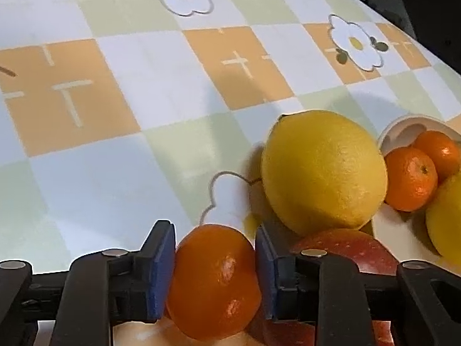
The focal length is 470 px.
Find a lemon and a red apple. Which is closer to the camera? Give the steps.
Lemon: at (321, 163), depth ≈ 19.1 cm
Red apple: at (292, 339), depth ≈ 15.2 cm
Compare the depths: 15.2 < 19.1
Closer to the camera: red apple
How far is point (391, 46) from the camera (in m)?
0.39
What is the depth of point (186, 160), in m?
0.22
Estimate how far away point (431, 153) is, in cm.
27.1
